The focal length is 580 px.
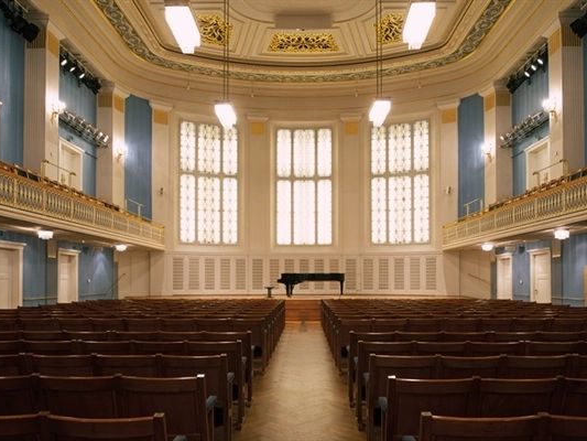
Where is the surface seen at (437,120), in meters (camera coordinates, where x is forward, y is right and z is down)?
(24.91, 6.23, -4.30)

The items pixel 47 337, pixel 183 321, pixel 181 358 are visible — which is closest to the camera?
pixel 181 358

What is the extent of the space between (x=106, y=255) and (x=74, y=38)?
26.3 feet

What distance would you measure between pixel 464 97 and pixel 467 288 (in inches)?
314

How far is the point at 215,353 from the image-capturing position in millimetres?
5271

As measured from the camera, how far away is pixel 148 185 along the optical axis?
24578 millimetres

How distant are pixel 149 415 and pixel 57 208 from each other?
37.7ft

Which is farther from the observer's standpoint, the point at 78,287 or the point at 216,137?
the point at 216,137

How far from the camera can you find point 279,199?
27167 mm

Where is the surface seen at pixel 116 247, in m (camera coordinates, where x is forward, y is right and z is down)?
(21.57, -6.58, 1.00)

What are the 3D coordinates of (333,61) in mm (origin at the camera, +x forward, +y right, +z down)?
(24809, 1701, -6826)

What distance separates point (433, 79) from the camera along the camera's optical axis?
24.9m

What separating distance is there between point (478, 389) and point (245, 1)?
18.6 metres

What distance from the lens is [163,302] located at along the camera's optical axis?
15.3 metres

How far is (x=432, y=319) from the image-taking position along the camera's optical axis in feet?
26.5

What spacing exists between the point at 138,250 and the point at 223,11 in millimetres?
10297

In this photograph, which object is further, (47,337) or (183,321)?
(183,321)

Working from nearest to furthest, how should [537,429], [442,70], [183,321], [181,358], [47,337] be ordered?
[537,429], [181,358], [47,337], [183,321], [442,70]

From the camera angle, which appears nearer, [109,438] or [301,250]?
[109,438]

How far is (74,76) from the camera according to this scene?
787 inches

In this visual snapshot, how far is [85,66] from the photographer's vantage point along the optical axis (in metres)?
20.3

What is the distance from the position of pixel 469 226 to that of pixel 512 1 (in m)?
7.60

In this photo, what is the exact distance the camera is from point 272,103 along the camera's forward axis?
26.7m
